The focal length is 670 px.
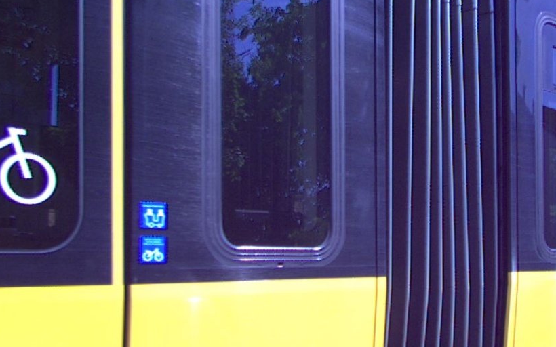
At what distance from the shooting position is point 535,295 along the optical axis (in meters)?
3.22

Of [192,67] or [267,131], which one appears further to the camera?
[267,131]

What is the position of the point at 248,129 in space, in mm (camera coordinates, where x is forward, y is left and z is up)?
(2628, 104, 156)

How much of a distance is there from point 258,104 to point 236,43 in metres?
0.23

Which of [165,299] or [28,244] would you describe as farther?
[165,299]

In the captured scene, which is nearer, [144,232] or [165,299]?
[144,232]

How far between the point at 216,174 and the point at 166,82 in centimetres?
37

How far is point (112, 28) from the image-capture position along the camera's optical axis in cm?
227

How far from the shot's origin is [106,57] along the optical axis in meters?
2.19

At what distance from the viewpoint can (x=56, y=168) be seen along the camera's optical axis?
211 cm

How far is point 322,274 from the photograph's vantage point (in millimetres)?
2669

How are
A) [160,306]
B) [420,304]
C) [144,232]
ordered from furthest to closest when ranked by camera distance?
[420,304] > [160,306] > [144,232]

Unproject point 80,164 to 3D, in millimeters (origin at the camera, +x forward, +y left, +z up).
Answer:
(2117, 572, 19)

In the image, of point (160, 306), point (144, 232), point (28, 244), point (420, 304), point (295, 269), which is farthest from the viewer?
point (420, 304)

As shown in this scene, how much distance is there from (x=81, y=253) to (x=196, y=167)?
541 mm

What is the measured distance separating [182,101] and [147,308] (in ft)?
2.32

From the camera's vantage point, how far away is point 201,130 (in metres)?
2.42

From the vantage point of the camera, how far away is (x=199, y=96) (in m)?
2.53

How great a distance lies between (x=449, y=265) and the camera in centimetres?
291

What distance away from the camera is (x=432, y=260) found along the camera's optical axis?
286 cm

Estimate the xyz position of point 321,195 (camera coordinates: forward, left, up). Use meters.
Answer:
(2.63, -0.17, -0.08)

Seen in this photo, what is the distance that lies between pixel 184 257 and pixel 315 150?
660mm

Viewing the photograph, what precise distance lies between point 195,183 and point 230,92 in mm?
358
